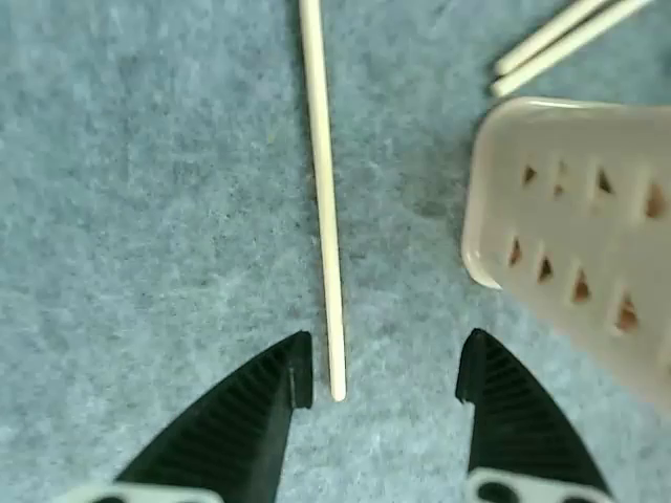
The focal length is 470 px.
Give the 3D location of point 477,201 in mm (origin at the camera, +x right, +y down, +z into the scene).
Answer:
(48, -19, 174)

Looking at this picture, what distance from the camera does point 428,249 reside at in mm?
183

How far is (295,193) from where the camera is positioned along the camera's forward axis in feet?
0.533

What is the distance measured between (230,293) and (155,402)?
0.163 ft

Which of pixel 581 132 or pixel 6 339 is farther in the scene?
pixel 6 339

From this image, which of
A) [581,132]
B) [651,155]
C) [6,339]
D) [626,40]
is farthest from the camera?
[626,40]

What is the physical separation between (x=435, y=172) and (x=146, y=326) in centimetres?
11.6

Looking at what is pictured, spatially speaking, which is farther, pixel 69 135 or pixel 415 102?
pixel 415 102

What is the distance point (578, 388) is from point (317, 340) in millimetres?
133

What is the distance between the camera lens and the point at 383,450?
207 millimetres

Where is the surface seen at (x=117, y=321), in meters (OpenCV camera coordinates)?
(-0.077, 0.023, 0.160)

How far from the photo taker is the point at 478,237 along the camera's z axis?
178 mm

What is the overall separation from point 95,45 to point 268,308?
98mm

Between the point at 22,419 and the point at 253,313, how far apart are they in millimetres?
86

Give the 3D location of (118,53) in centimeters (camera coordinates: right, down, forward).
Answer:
(-6.6, -5.7, 13.7)

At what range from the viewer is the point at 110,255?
15.3 cm

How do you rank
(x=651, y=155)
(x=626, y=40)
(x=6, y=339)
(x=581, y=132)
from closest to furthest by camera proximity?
(x=651, y=155) < (x=581, y=132) < (x=6, y=339) < (x=626, y=40)

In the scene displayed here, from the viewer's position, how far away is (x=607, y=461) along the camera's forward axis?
9.87 inches

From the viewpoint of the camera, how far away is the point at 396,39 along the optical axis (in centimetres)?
15.6

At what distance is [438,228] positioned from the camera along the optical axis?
181 millimetres

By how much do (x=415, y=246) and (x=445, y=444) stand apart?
3.85 inches

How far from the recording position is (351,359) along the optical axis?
189mm

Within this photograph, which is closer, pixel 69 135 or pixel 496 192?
pixel 69 135
